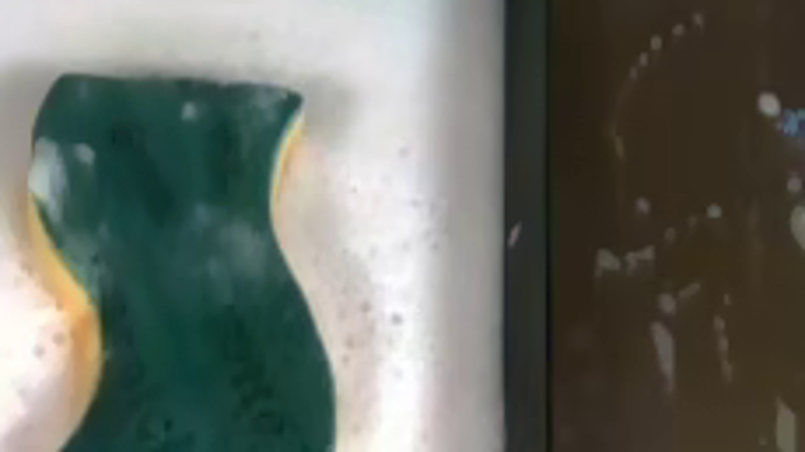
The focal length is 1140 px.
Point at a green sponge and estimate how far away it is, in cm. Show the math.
Pixel: (211, 422)
Endpoints: (61, 296), (302, 296)
Size in pixels = 302 - 61 = 241 px
True size ≈ 5.8 cm
Distance from the camera = focal length × true size / size in pixels = 1140 × 5.8 / 241 = 27.4 cm
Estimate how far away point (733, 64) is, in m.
0.393
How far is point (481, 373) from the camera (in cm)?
30.8
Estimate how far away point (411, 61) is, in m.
0.351
